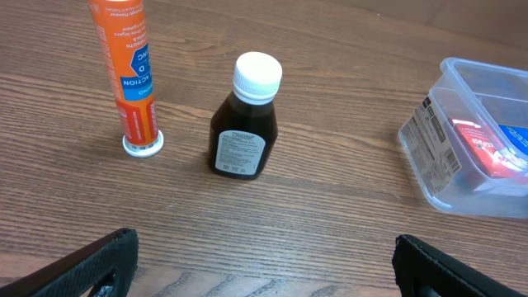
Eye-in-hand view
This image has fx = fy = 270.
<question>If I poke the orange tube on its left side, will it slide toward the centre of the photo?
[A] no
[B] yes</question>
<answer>[B] yes</answer>
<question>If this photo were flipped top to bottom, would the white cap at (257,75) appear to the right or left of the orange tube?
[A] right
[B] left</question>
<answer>[A] right</answer>
